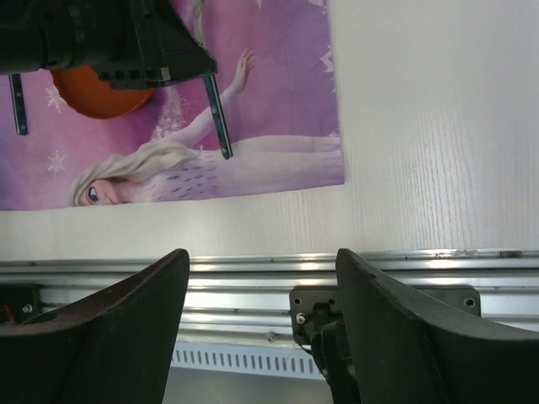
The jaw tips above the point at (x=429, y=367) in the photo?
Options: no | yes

yes

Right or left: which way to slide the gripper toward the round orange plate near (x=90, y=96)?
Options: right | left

left

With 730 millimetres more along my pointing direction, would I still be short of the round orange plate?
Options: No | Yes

No

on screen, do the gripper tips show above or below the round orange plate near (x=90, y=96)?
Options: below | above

below

